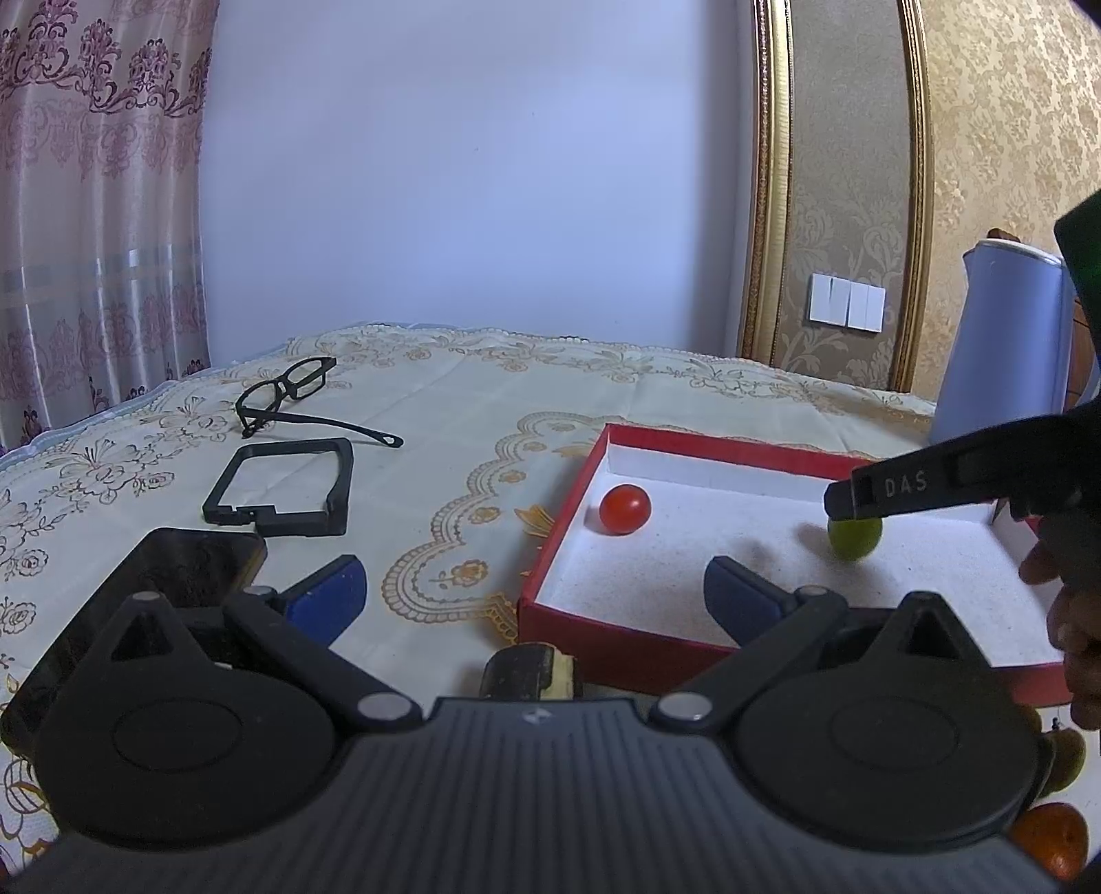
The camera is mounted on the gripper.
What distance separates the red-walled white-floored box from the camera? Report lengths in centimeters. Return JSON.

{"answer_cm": 22}

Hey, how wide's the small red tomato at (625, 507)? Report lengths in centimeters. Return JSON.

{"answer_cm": 3}

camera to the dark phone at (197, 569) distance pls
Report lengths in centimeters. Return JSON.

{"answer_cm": 20}

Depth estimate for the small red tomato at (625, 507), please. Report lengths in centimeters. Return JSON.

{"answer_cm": 27}

